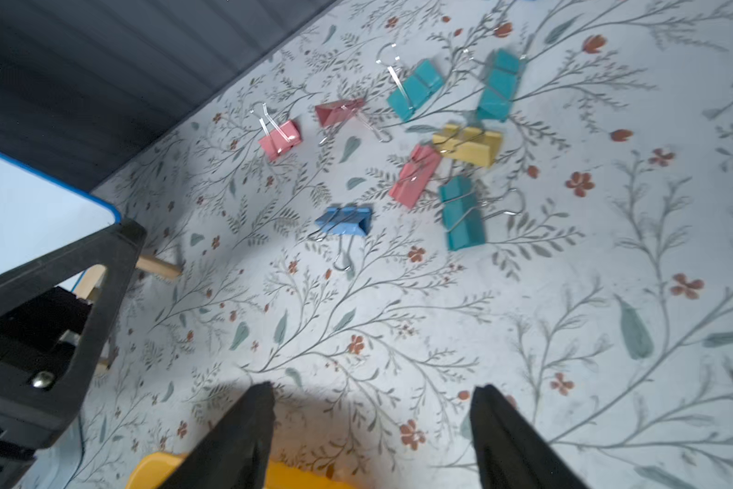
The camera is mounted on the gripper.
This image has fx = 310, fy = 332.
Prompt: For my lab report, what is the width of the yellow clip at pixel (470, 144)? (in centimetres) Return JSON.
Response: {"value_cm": 3.0}

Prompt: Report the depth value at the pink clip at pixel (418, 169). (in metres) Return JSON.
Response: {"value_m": 0.271}

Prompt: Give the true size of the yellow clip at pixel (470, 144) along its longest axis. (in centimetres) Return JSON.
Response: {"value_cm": 5.3}

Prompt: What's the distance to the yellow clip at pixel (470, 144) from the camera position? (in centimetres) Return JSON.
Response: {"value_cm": 24.6}

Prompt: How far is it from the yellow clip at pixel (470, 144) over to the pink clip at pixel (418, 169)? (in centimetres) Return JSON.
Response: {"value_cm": 4.8}

